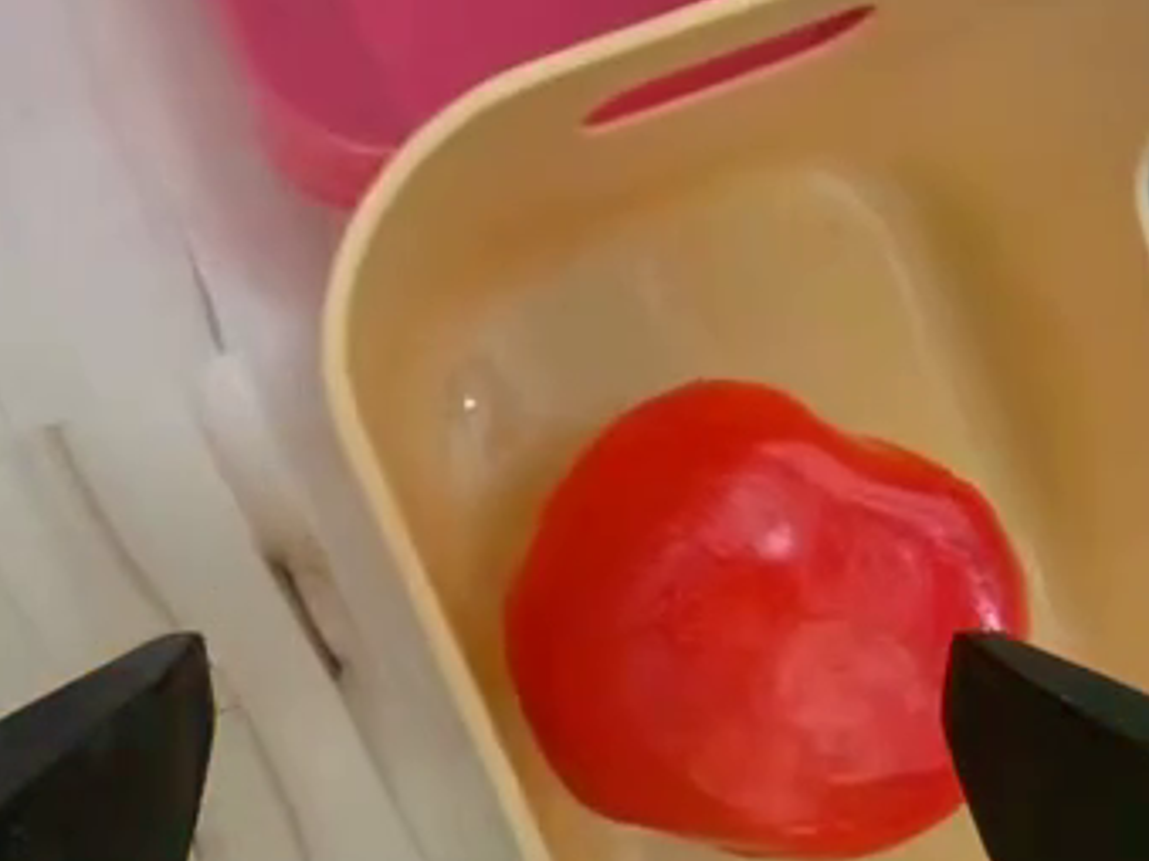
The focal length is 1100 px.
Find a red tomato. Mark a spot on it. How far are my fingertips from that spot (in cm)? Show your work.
Where the fingertips would meet: at (587, 687), depth: about 10.9 cm
Red tomato: at (760, 571), depth: about 15.8 cm
Forward = object depth - fingertip depth = 15.8 - 10.9 = 4.9 cm
Right of the fingertips: about 3.0 cm
Down from the fingertips: about -0.8 cm
Distance = sqrt(forward^2 + right^2 + down^2) = sqrt(4.9^2 + 3.0^2 + (-0.8)^2) = 5.8 cm
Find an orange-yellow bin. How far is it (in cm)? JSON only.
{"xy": [852, 232], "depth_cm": 21.9}
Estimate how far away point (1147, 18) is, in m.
0.157
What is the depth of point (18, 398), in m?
0.192
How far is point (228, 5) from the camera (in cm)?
19.5
